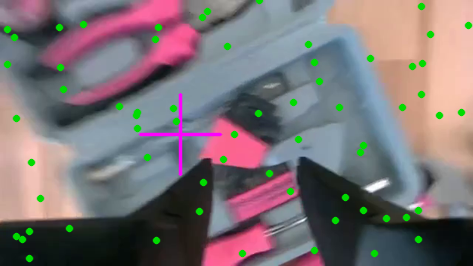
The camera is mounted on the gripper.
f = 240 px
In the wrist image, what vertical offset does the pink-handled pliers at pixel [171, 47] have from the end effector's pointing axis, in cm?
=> up 5.4
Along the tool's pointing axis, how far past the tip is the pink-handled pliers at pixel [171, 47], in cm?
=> 5.8
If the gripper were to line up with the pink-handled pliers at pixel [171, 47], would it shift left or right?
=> left
